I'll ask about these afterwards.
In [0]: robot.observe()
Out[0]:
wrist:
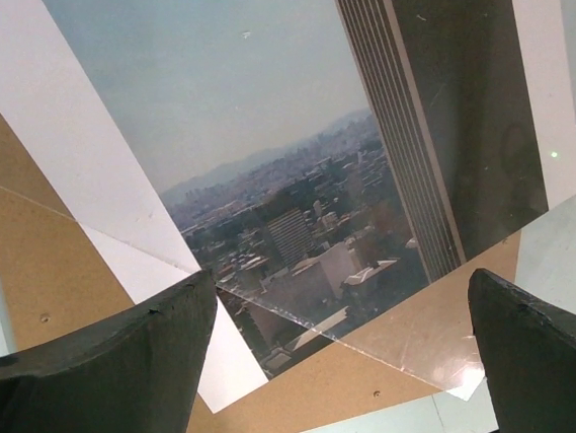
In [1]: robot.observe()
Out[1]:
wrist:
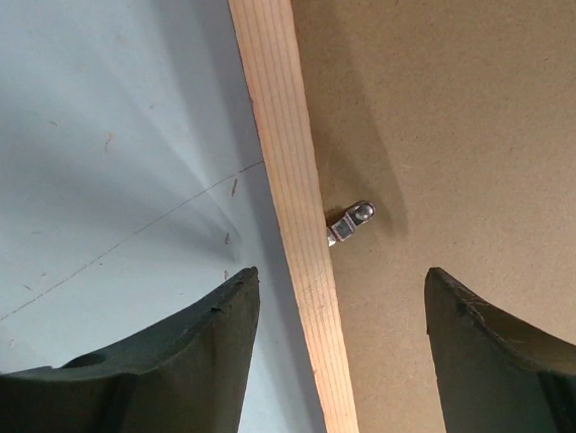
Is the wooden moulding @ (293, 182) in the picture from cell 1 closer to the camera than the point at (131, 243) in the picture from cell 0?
yep
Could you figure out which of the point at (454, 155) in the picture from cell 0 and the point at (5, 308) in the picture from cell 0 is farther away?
the point at (454, 155) in the picture from cell 0
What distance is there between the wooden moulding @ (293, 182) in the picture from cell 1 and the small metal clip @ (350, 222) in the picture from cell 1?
about 0.031m
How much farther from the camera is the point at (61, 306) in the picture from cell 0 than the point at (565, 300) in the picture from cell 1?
0.030m
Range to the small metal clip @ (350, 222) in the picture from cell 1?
about 0.150m
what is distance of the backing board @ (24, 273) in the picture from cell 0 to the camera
about 0.213m
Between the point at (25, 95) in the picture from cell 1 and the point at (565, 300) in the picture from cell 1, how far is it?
about 0.222m
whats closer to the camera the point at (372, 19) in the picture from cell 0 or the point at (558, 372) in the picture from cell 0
the point at (558, 372) in the picture from cell 0
